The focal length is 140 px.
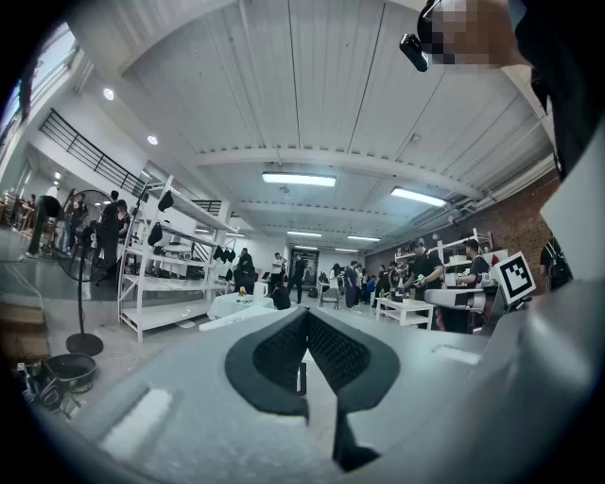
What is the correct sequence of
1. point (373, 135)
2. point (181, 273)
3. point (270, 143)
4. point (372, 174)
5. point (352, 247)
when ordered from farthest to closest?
point (352, 247)
point (181, 273)
point (372, 174)
point (270, 143)
point (373, 135)

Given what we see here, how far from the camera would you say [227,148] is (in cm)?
200.6

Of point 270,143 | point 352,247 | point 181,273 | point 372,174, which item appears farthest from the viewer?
point 352,247

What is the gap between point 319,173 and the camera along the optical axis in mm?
2518

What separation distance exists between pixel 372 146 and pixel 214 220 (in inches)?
116.34

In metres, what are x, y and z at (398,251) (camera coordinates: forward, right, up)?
(4.342, 3.158, -0.520)

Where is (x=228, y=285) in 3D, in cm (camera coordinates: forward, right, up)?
(281.2, -169.6, -108.3)

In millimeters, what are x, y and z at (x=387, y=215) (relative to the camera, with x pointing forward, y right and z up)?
(3800, 2372, 632)

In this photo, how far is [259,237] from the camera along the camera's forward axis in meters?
5.617

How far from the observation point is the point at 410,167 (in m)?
1.883

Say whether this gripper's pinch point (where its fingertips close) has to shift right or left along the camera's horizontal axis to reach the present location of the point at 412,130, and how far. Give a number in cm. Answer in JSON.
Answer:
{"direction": "right", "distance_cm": 138.0}

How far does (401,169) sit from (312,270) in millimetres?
5065

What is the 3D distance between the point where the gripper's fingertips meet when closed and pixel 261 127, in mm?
2254

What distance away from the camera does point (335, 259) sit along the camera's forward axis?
19.439 feet

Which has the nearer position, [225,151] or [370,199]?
[225,151]

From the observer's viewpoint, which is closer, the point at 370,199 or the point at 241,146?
the point at 241,146

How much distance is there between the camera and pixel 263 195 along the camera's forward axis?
3503 millimetres

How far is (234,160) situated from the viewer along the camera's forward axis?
201.5cm

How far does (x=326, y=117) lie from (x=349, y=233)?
4370mm

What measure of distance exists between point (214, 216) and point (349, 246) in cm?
477.5

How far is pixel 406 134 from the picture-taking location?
142.1 cm

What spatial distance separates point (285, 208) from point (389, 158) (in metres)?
2.766

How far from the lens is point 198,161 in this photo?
2050mm

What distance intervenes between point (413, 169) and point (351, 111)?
1415mm

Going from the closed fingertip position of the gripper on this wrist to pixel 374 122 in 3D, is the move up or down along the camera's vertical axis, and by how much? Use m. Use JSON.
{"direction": "up", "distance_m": 1.471}

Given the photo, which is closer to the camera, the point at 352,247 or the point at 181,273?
the point at 181,273

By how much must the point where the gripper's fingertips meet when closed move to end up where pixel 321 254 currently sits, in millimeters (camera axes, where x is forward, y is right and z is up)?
(5891, 685, -716)
